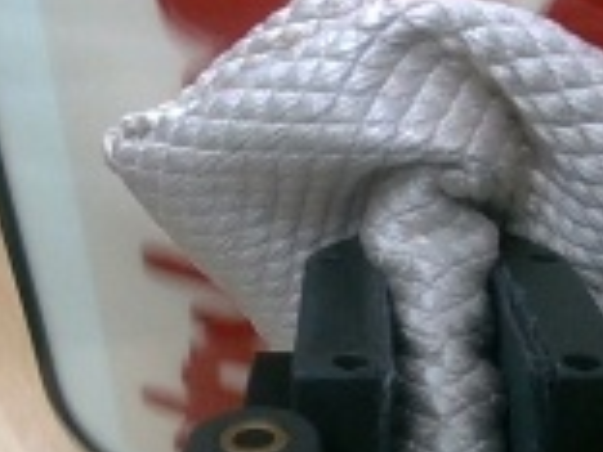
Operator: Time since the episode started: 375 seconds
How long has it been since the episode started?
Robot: It has been 375 seconds since the episode started.
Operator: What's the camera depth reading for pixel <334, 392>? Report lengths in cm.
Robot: 7.3
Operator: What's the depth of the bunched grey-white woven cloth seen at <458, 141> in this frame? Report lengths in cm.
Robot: 8.9
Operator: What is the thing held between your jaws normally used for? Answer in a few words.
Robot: Wiping or drying things
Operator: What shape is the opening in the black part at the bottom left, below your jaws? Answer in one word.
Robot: Round
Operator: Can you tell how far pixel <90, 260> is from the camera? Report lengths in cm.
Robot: 15.5
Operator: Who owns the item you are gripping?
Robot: I can't tell from the photo who owns it.
